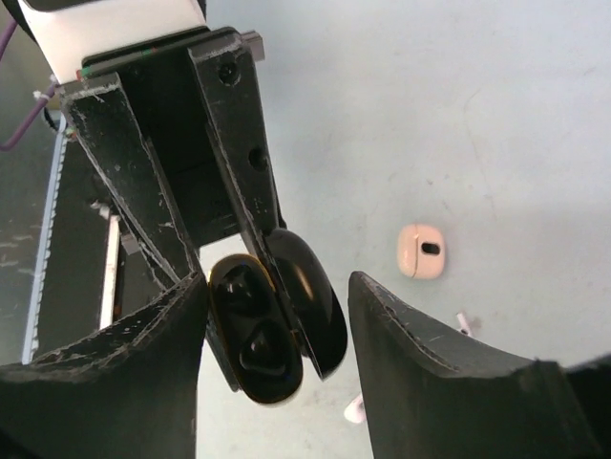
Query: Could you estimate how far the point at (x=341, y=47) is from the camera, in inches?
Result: Roughly 20.2 in.
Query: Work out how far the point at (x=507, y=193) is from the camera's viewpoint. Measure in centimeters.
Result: 45.7 cm or so.
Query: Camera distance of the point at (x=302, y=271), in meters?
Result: The camera is 0.129 m from the point at (x=302, y=271).
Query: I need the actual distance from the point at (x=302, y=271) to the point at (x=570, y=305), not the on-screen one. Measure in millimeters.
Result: About 395 mm apart.
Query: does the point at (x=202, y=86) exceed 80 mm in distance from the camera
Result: yes
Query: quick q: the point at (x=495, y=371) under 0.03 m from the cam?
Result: no
